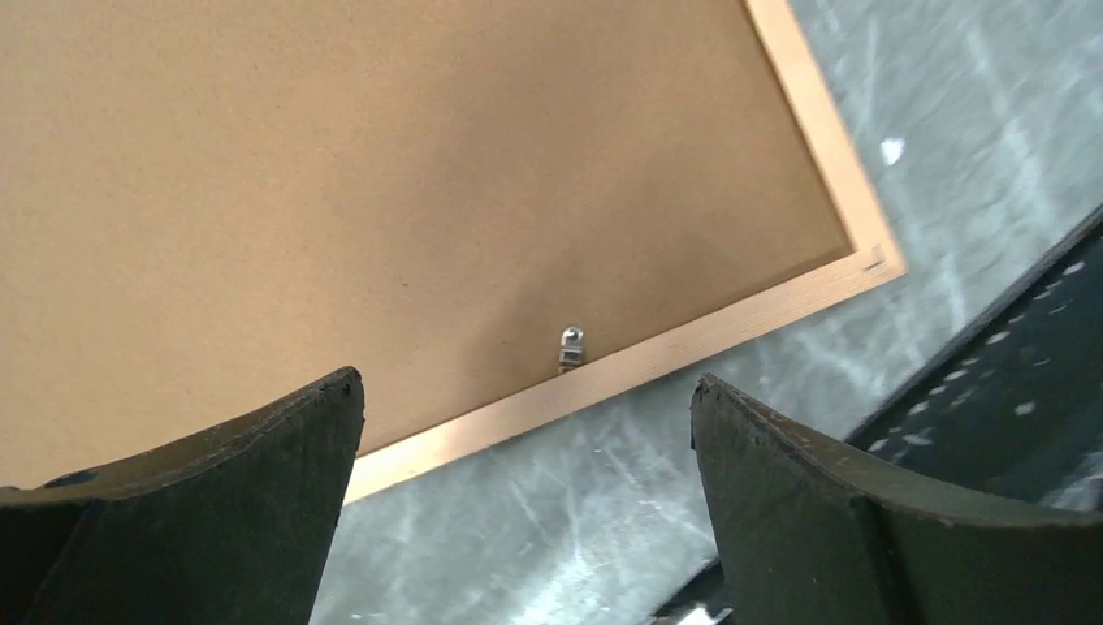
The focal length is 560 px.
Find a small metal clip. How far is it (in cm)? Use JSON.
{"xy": [570, 345], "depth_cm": 22.2}
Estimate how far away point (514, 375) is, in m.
0.22
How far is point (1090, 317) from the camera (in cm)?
22.2
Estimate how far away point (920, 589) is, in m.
0.06
